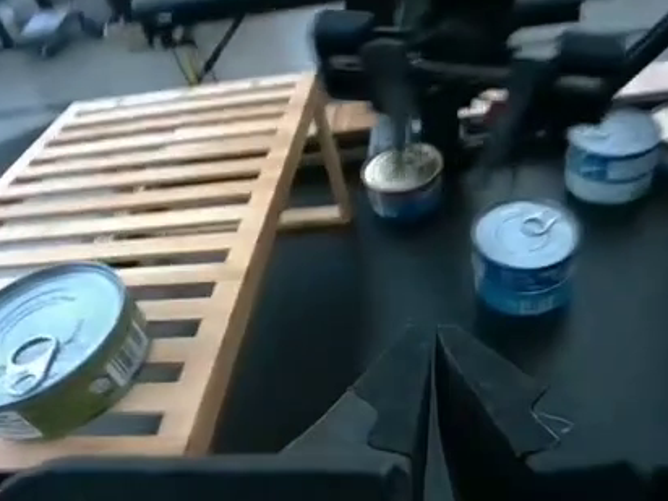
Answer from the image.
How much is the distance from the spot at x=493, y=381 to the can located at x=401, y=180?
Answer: 48.3 centimeters.
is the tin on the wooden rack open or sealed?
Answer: It's sealed, with the pull tab still down on the lid.
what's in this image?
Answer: A wrist-camera view of a dark table with several pull-tab tins, a slatted wooden rack on the left with one tin on it, and black gripper parts in view.
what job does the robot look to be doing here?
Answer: It looks like it's moving tins between the table and the wooden rack.
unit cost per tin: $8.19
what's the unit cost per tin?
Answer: $8.19 per tin
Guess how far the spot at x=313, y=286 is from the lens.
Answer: 52.3 centimeters.
